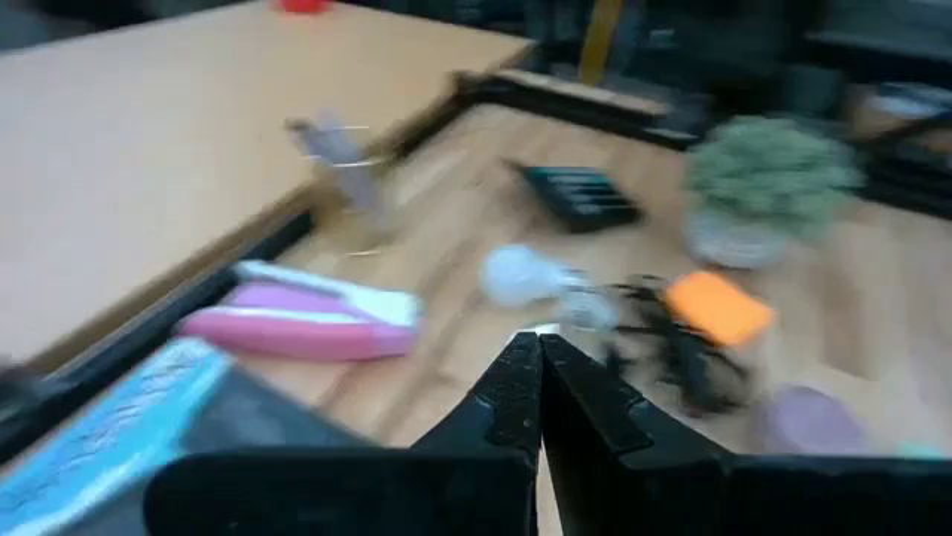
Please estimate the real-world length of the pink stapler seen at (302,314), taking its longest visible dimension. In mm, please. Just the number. 156
